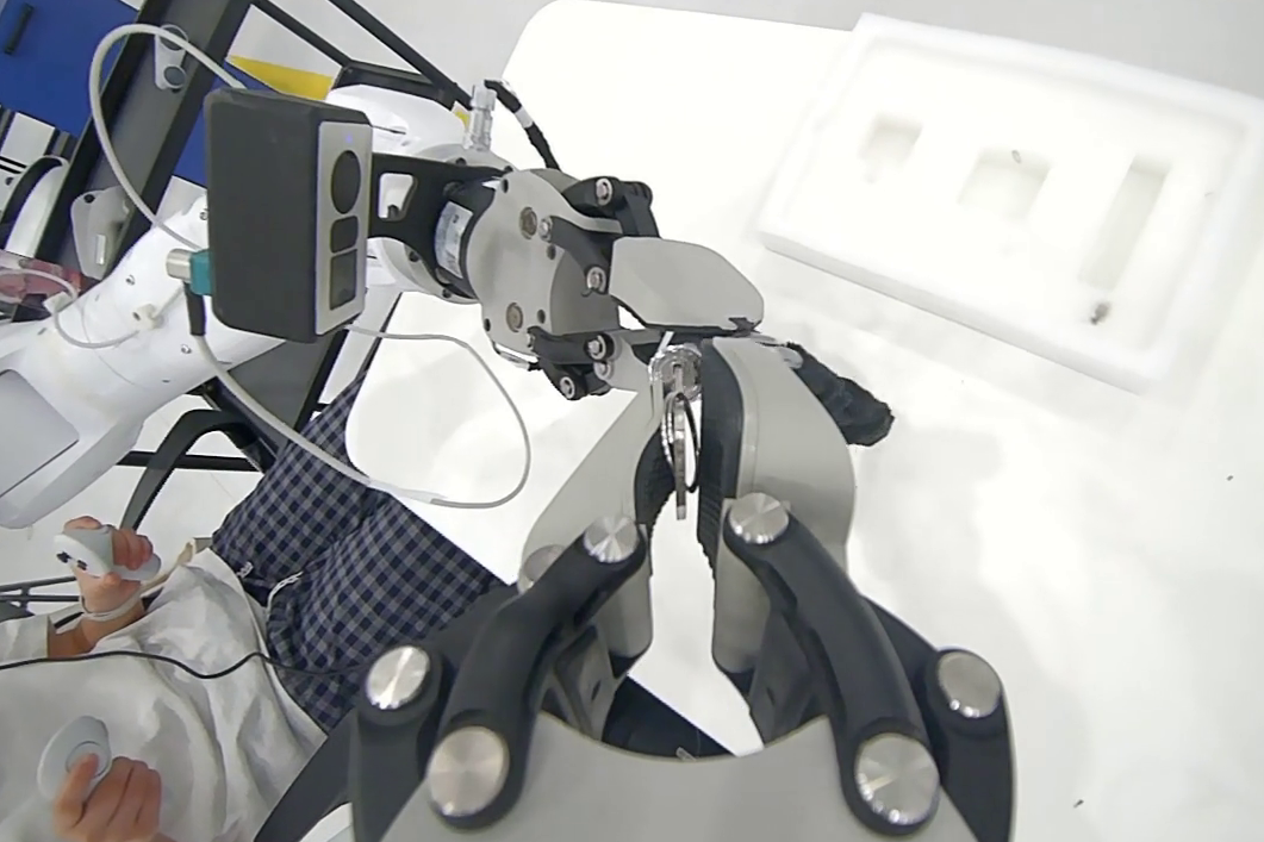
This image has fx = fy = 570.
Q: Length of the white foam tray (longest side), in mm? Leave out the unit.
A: 314
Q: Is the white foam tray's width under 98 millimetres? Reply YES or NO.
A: NO
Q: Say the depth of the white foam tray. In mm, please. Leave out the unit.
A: 397
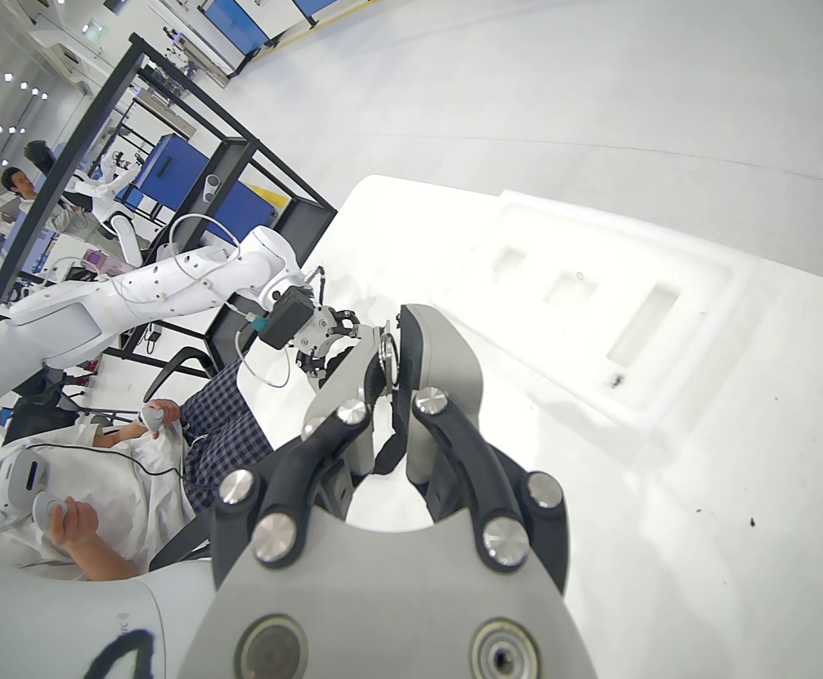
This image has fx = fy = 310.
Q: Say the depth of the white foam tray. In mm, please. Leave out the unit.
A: 333
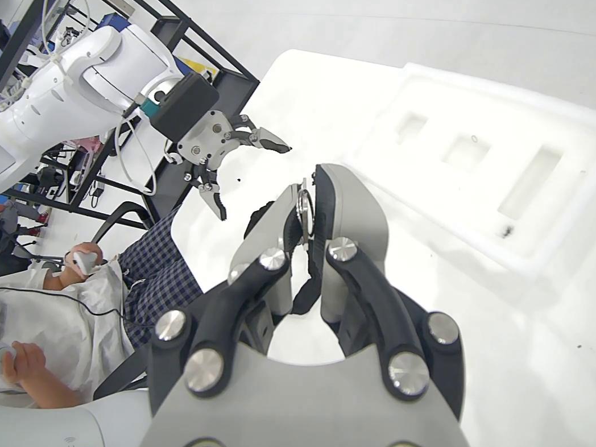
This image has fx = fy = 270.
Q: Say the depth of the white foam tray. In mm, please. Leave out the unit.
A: 337
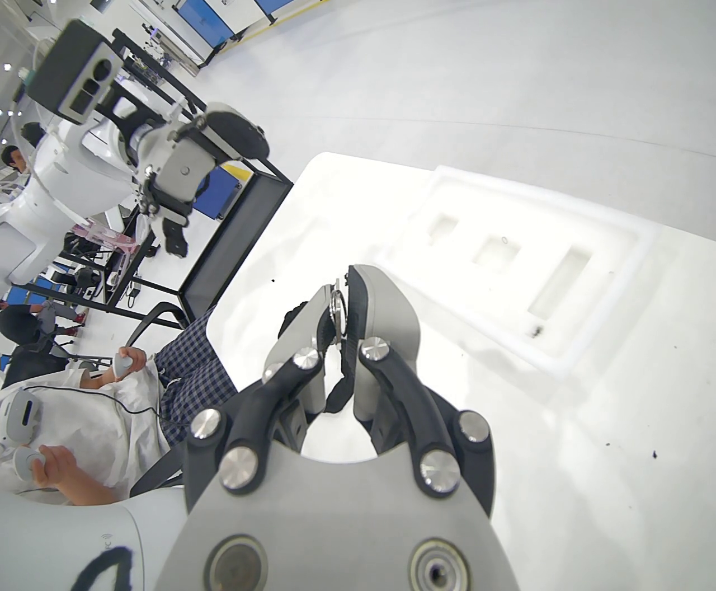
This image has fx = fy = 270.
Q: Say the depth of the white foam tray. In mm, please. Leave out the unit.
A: 335
